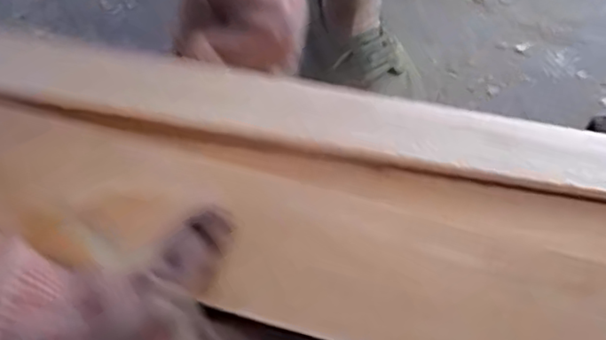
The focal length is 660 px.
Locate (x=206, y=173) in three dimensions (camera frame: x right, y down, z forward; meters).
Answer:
(-0.052, 0.002, 0.362)

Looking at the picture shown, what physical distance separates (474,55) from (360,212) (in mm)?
431

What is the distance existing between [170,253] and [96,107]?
0.10 metres

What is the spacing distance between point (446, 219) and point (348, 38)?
366 millimetres

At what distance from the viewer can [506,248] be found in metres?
0.32

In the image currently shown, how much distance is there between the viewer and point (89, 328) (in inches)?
12.05

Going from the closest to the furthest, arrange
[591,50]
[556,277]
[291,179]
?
[556,277], [291,179], [591,50]

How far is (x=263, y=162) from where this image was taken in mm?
359

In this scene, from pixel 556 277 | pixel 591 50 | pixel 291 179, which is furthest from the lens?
pixel 591 50

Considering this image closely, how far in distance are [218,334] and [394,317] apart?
0.09 meters

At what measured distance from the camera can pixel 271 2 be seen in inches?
15.13

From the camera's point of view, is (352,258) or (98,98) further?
(98,98)

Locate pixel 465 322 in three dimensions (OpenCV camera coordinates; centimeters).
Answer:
(7.8, 7.4, 31.6)

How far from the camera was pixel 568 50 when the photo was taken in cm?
72.3

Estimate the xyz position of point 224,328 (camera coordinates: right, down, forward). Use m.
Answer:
(-0.040, 0.081, 0.337)

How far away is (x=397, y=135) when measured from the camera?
34.4 centimetres

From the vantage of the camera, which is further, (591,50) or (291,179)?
(591,50)

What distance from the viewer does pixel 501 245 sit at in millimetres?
321

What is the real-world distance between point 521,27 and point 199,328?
0.55 m

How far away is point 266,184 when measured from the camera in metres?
0.35

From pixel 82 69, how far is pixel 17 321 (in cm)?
14.4

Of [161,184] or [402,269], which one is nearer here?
[402,269]

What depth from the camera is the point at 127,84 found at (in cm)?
37.4
